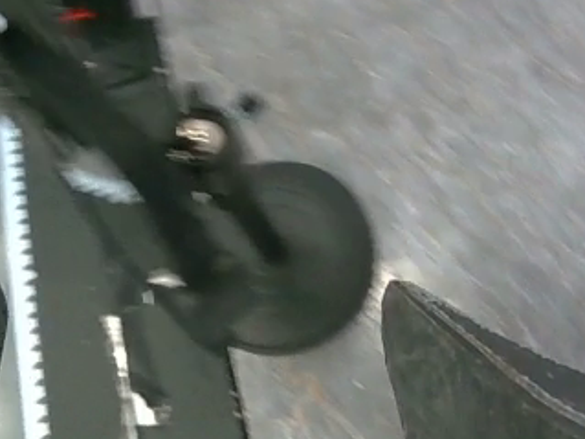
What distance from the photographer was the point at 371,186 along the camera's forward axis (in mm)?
424

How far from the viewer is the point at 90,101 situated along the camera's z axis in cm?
18.7

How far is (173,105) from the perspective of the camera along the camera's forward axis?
1.534ft

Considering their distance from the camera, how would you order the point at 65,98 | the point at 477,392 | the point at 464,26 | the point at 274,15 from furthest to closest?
the point at 274,15 → the point at 464,26 → the point at 65,98 → the point at 477,392

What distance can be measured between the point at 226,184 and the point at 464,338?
0.150 metres

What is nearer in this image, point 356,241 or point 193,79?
point 356,241

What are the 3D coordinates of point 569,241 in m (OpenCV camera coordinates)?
(0.143, 0.011, 0.393)

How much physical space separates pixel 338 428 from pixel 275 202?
128 millimetres

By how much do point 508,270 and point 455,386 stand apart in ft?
0.960

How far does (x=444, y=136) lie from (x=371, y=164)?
44 mm

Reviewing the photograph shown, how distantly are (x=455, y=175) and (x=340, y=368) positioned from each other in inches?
4.95

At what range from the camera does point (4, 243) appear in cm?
45.5

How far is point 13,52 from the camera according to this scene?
0.173m

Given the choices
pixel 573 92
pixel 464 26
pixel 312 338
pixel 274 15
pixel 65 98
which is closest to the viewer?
pixel 65 98

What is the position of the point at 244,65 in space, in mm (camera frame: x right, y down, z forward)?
(-32, -101, 470)

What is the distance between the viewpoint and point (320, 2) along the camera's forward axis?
1.561ft

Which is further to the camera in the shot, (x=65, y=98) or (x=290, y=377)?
(x=290, y=377)

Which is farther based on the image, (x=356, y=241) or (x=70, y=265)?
(x=70, y=265)

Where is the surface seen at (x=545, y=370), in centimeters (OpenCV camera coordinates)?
(3.4, 2.0, 10.3)

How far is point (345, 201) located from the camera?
16.43 inches

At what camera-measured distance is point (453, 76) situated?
1.439ft

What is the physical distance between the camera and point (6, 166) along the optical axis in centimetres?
47.6

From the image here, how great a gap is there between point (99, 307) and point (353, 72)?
213mm
